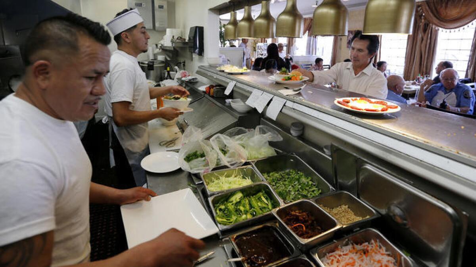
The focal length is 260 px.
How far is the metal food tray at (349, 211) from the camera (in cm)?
145.6
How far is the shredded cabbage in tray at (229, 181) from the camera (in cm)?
175.5
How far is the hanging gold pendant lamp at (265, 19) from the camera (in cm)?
263.1
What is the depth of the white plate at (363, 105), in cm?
138.1
